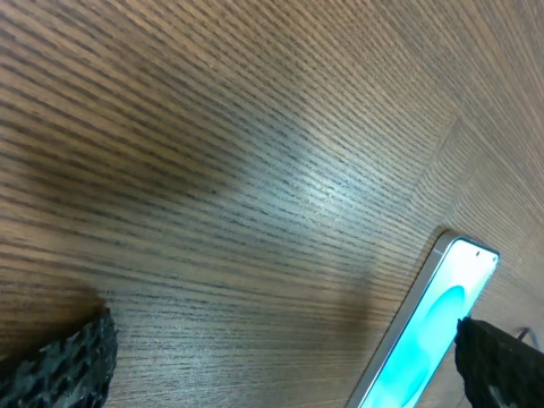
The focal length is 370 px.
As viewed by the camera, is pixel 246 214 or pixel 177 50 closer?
pixel 177 50

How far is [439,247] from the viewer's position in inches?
7.08

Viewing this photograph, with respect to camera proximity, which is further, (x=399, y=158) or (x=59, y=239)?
(x=399, y=158)

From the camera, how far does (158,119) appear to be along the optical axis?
0.09 m

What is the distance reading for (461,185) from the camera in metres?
0.17

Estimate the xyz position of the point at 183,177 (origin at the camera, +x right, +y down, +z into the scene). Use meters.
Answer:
(-0.023, -0.007, 0.095)

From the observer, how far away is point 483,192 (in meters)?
0.19

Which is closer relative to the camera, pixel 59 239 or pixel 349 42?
pixel 59 239

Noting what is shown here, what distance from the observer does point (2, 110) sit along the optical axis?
2.80 inches

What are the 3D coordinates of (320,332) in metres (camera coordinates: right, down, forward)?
(0.021, 0.055, 0.156)

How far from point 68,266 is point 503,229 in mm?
239

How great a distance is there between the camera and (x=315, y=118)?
0.364ft

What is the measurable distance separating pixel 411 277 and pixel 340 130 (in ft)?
0.33

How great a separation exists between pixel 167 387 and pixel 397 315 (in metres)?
0.12

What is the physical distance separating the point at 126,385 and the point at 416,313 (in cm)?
13.9

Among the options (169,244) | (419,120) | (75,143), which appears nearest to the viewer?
(75,143)

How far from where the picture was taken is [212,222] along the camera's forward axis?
10.5cm

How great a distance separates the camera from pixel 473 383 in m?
0.09

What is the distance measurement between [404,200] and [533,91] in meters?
0.10

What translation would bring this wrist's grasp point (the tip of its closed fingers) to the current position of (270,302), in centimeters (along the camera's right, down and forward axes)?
(-0.5, 0.1, 3.6)

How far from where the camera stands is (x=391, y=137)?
0.13m

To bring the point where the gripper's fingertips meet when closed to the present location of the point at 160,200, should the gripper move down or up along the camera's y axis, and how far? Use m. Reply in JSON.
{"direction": "up", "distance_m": 0.035}

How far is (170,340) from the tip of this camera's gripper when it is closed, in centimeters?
4.1

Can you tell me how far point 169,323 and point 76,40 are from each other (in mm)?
78

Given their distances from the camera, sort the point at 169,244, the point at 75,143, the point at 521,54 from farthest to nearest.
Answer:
the point at 521,54, the point at 169,244, the point at 75,143

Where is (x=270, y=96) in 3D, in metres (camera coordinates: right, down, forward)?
(0.000, -0.029, 0.100)

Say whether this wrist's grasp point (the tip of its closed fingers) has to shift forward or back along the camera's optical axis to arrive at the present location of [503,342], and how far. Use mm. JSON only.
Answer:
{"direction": "back", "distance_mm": 18}
